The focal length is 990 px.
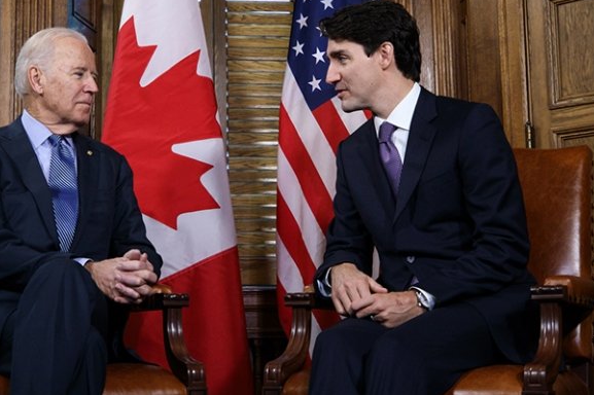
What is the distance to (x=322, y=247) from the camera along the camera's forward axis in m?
3.41

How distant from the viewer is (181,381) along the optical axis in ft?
8.14

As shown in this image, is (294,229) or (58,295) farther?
(294,229)

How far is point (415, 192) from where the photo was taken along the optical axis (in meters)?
2.60

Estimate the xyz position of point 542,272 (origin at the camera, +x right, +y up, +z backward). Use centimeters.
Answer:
(65, -20, -269)

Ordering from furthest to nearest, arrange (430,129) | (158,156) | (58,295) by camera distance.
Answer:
1. (158,156)
2. (430,129)
3. (58,295)

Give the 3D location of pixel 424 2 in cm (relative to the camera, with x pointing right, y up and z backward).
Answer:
(53, 81, -413)

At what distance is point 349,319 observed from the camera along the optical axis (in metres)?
2.49

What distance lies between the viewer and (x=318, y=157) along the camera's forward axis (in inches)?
136

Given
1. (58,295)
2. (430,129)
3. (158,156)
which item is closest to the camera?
(58,295)

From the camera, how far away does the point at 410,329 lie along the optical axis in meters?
2.32

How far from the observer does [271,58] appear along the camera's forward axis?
434 cm

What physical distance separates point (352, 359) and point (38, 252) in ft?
2.79

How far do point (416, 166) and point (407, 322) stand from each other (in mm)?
444

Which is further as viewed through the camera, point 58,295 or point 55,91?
point 55,91

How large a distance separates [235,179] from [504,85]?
1.18m

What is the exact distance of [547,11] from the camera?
12.3 ft

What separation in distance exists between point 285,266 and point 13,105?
126 cm

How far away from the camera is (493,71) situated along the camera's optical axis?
383 centimetres

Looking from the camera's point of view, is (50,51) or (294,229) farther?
(294,229)

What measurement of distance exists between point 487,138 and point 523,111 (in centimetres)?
123

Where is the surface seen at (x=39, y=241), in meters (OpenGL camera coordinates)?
(-0.68, -0.12, -2.57)

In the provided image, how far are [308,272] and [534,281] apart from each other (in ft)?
3.25
